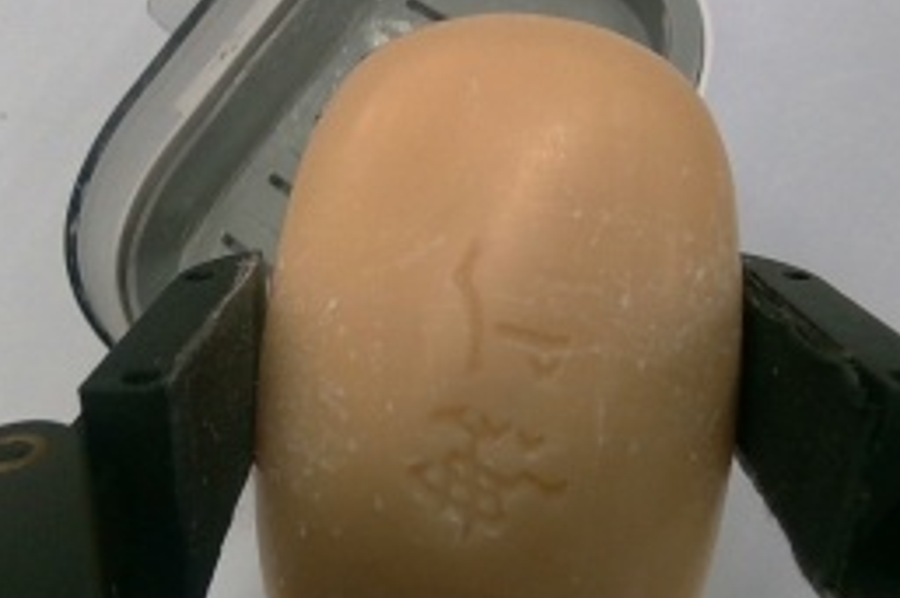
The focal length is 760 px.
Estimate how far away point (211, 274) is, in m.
0.097
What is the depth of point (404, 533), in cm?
8.2
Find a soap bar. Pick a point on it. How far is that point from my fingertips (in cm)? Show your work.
Where the fingertips would meet: at (475, 292), depth ~ 10.8 cm
Soap bar: at (499, 351), depth ~ 8.0 cm
Ahead = object depth - fingertip depth = 8.0 - 10.8 = -2.8 cm
Right of the fingertips ~ 0.1 cm
Down from the fingertips ~ 0.7 cm
Distance = sqrt(ahead**2 + right**2 + down**2) = sqrt((-2.8)**2 + 0.1**2 + 0.7**2) = 2.9 cm
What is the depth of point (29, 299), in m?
0.190
